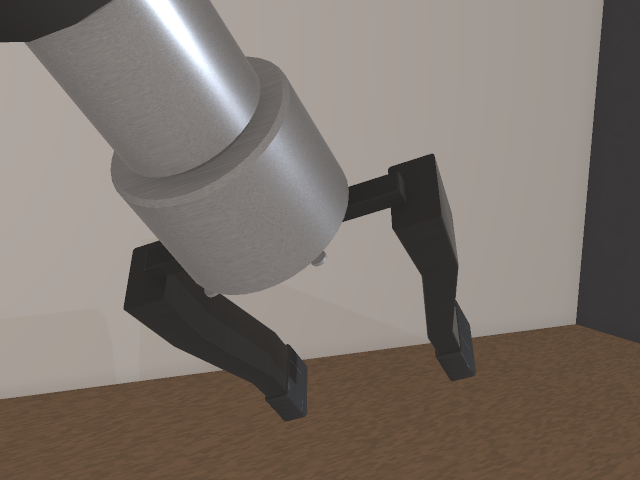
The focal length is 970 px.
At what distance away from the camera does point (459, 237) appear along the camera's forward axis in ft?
14.73

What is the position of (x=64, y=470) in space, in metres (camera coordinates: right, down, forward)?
(-0.758, 0.683, 2.863)

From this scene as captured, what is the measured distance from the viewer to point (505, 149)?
4.56 m

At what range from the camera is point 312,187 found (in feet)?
0.86

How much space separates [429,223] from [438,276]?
26mm

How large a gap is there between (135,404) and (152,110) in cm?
335.7

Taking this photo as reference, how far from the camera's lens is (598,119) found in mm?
4809

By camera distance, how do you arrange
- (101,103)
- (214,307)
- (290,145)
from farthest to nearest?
1. (214,307)
2. (290,145)
3. (101,103)

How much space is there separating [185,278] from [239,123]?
0.282ft

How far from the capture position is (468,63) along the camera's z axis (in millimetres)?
4359

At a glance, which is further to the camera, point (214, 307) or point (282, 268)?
point (214, 307)

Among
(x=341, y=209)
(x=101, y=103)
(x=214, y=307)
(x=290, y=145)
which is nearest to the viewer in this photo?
(x=101, y=103)

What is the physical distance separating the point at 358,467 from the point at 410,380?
962mm

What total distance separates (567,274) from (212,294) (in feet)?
15.78

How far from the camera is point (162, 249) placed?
30.4 cm

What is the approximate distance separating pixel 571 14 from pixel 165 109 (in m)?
4.71

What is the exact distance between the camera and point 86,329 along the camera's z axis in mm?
3595

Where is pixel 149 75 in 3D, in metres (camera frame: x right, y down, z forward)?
(-0.040, -0.038, 0.225)

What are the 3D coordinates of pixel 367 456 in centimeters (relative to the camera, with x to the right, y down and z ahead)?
(15.1, 68.9, 307.4)

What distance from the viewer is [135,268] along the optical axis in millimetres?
313

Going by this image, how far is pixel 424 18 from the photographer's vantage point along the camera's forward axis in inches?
165.00
